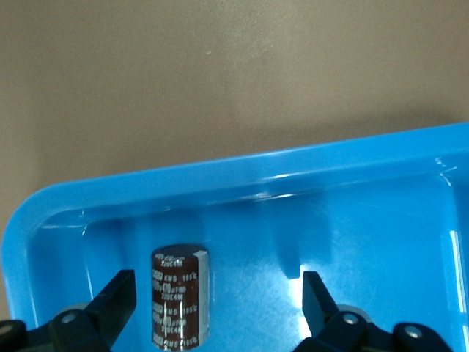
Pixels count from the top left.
what move, relative to the hand itself, reaches the small brown cylindrical electrolytic capacitor at 179,265
In metres, please. Use signs: + is right and up and forward. -0.017, 0.023, -0.026
